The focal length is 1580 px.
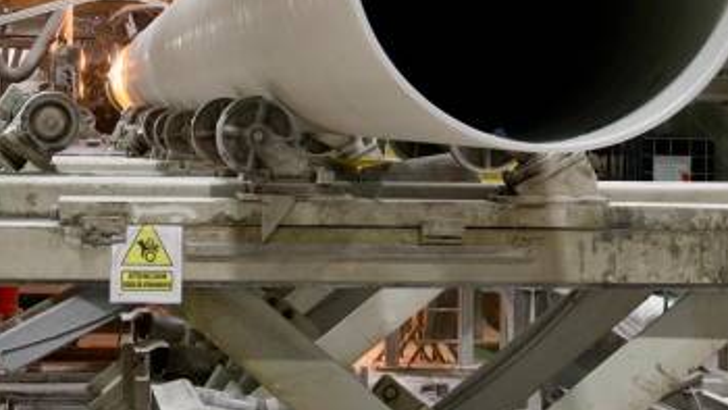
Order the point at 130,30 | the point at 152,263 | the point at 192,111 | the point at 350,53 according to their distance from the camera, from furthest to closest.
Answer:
the point at 130,30 → the point at 192,111 → the point at 152,263 → the point at 350,53

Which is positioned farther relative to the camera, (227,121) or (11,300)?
(11,300)

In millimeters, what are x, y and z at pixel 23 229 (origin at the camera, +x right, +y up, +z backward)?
(-839, -62, -3860)

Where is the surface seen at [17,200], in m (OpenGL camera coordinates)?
(-0.90, 0.01, -4.05)

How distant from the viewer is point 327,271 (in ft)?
12.9

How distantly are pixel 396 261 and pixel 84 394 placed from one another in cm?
729

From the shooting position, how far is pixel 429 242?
13.0 ft

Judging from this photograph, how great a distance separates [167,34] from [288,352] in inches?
91.4

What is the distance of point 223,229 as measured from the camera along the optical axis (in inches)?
155

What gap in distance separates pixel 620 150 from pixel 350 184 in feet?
56.3

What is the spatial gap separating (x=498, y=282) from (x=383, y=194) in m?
0.38

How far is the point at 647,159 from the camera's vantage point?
2207 cm

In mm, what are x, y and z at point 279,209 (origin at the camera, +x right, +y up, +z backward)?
(-209, -10, -3893)

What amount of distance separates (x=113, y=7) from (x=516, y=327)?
24.3ft

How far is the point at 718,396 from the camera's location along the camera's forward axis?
7923 mm

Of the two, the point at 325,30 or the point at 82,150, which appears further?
the point at 82,150

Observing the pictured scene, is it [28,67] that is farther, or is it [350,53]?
[28,67]

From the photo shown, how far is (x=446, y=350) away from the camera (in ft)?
41.1

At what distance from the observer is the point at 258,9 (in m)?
3.87

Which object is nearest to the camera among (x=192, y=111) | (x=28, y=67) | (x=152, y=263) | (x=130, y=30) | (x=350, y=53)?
(x=350, y=53)

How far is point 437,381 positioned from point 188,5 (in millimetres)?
5981

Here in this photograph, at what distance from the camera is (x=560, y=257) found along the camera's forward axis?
4.03 meters

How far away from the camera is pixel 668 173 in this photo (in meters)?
19.4
